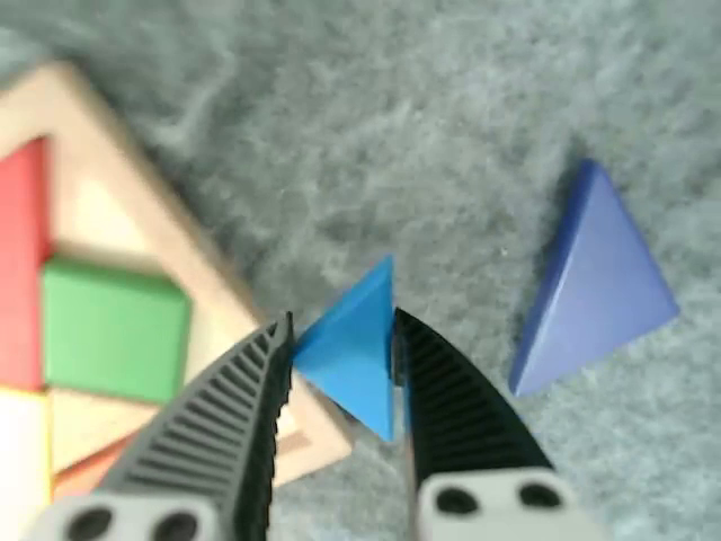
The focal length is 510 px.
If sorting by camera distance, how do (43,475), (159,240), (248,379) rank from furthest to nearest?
(43,475)
(159,240)
(248,379)

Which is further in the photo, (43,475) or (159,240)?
(43,475)

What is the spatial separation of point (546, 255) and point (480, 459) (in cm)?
6.6

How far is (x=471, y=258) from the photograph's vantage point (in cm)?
13.0

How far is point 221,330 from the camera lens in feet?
0.431

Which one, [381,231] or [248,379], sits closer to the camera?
[248,379]

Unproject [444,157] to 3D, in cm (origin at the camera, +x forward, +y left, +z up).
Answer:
(11.9, -2.0, 2.7)

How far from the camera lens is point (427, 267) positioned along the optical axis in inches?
5.17

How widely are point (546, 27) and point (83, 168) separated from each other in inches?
4.18

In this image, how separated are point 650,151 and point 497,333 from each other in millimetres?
58

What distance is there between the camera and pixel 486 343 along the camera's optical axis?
141 mm

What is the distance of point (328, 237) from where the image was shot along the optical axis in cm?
12.8

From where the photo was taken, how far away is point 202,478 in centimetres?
7.8

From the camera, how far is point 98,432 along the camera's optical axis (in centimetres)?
14.5

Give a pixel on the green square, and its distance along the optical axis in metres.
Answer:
[114, 327], 0.129 metres

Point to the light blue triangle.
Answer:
[352, 358]

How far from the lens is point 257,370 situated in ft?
0.335

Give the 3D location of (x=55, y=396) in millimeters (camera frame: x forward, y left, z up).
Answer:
(139, 82, -34)

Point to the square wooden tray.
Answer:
[220, 298]

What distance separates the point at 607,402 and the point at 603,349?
28 mm
